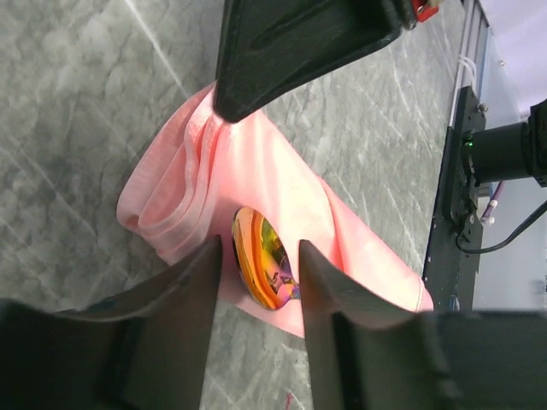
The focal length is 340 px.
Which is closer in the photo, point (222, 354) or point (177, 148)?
point (177, 148)

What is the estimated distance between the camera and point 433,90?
0.376 metres

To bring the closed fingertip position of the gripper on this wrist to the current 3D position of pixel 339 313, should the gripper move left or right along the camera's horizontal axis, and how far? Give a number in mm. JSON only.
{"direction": "right", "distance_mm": 20}

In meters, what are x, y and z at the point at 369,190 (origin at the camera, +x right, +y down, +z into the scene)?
(0.078, -0.013, 0.269)

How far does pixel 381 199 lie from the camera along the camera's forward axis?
0.280 meters

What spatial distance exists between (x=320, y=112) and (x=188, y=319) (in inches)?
7.25

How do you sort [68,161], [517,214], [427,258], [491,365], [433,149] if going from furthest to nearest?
[517,214] > [433,149] > [427,258] > [68,161] > [491,365]

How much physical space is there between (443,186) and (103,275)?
1.138 ft

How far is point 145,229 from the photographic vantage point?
0.426 feet

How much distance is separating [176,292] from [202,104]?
0.308 ft

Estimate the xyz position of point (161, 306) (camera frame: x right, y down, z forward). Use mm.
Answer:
(-25, 22, 74)

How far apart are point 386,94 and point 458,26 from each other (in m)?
0.259

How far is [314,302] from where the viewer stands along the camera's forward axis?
3.39 inches

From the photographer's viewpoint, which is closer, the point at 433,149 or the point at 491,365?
the point at 491,365

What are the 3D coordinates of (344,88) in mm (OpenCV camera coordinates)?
(55, -92, 258)

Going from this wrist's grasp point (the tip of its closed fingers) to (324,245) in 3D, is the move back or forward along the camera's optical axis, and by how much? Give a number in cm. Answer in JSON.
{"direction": "forward", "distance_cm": 4.8}

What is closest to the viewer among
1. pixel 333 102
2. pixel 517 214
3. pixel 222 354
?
pixel 222 354

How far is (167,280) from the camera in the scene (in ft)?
0.307

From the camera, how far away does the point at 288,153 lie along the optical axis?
0.587ft

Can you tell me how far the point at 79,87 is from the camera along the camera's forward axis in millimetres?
134

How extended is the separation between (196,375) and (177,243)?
0.050 m

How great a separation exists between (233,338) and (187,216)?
0.260ft

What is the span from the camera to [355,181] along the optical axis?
25.6cm

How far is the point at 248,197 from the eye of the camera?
0.531 feet

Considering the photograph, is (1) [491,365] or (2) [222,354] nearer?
(1) [491,365]

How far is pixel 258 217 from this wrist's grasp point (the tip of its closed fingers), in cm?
1.6

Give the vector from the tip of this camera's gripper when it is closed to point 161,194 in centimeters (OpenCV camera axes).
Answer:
(-4.0, -2.3, -1.1)
